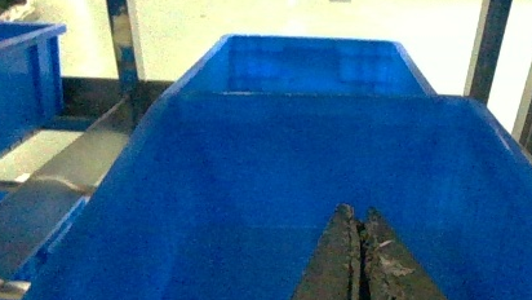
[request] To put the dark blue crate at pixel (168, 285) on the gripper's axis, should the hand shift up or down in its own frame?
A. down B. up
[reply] A
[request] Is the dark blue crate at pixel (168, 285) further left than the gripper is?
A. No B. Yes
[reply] B
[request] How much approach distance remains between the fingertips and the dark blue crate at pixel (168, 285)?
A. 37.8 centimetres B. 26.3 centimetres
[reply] B
